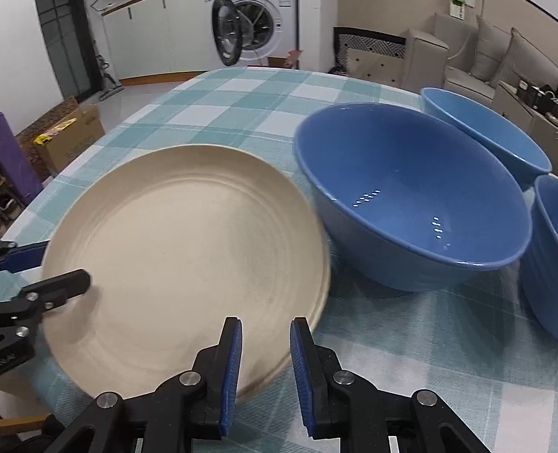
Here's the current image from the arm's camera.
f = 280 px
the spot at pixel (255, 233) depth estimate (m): 0.18
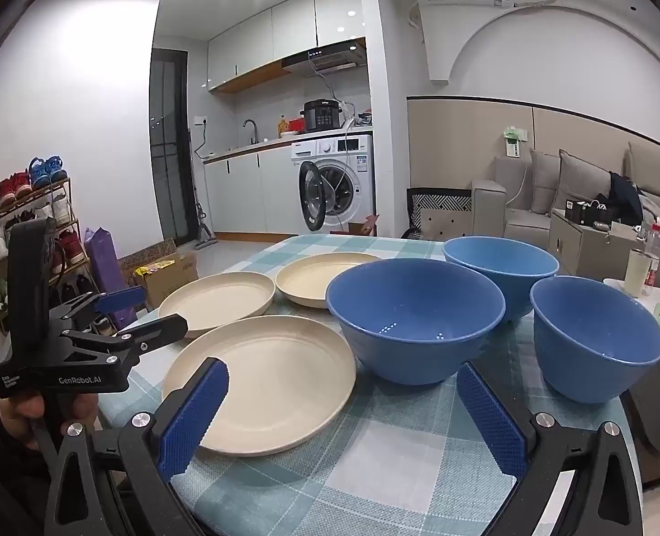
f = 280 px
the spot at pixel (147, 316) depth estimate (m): 0.41
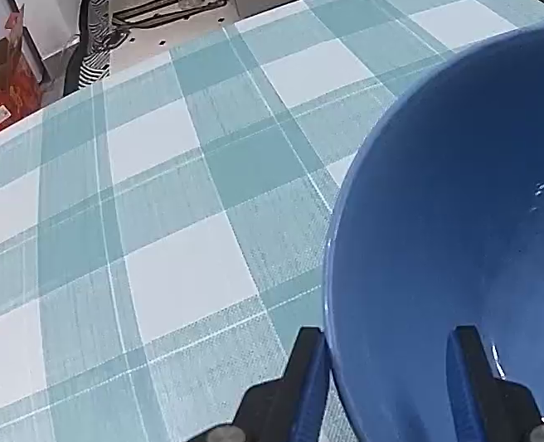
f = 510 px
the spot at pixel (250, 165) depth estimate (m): 0.36
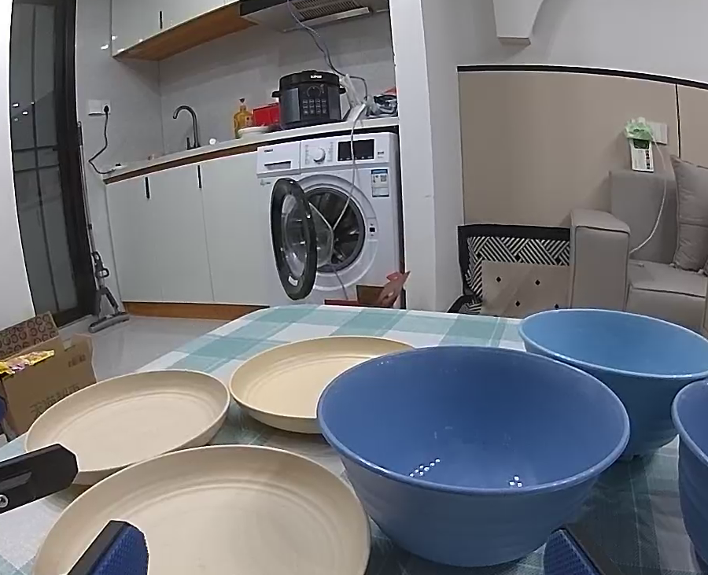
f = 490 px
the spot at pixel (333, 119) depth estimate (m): 2.04
